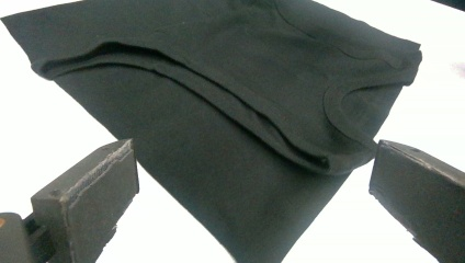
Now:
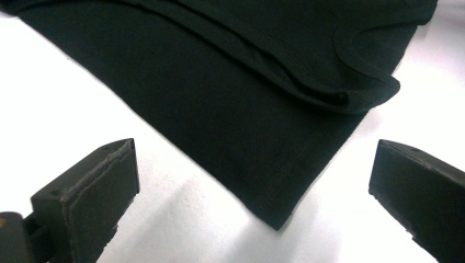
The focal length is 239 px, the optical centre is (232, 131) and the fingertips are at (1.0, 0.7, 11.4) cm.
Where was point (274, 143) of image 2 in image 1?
[265, 200]
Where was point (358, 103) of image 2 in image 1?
[338, 167]
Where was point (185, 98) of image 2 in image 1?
[188, 155]
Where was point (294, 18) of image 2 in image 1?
[289, 80]
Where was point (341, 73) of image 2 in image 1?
[329, 133]
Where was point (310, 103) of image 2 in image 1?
[298, 163]
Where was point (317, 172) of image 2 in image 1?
[303, 229]
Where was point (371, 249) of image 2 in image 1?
out of view
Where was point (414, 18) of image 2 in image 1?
[398, 79]
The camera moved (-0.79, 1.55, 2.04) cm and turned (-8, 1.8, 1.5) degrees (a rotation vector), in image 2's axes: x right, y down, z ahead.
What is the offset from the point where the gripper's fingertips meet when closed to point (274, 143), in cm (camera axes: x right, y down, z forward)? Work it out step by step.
In image 1: (265, 200)
Lens distortion: small
With the camera's turn undone = (265, 200) rotated by (8, -1.8, -1.5) degrees = (258, 164)
Disparity in y = 164 - 143 = 21 px
Pixels from centre = 164 - 131 = 33 px
Depth = (focal length × move down - pixels from centre × move ahead) / disparity = (239 × 1.55 - 33 × 2.04) / 21 = (370.45 - 67.32) / 21 = 303.13 / 21 = 14.4 cm
Right of the camera = (x - centre x) × depth / focal length = (274 - 232) × 14.4 / 239 = 2.5 cm
Down from the camera = (y - centre y) × depth / focal length = (143 - 131) × 14.4 / 239 = 0.7 cm
From the fingertips = (right, down, depth) - fingertips = (2.5, 0.7, 14.4) - (1.0, 0.7, 11.4) = (1.5, 0.0, 3.0) cm
If I closed now, would that point be between the fingertips? no
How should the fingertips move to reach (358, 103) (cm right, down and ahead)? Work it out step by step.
In image 1: (338, 167)
Lens distortion: small
With the camera's turn undone = (338, 167) rotated by (8, -1.8, -1.5) degrees = (329, 130)
Disparity in x = 329 - 358 = -29 px
Pixels from centre = 329 - 232 = 97 px
Depth = (focal length × move right - pixels from centre × move ahead) / disparity = (239 × (-0.79) - 97 × 2.04) / (-29) = (-188.81 - 197.88) / (-29) = -386.69 / (-29) = 13.3 cm
Right of the camera = (x - centre x) × depth / focal length = (358 - 232) × 13.3 / 239 = 7.0 cm
Down from the camera = (y - centre y) × depth / focal length = (103 - 131) × 13.3 / 239 = -1.6 cm
From the fingertips = (right, down, depth) - fingertips = (7.0, -1.6, 13.3) - (1.0, 0.7, 11.4) = (6.0, -2.3, 1.9) cm
If I closed now, would that point be between the fingertips? no
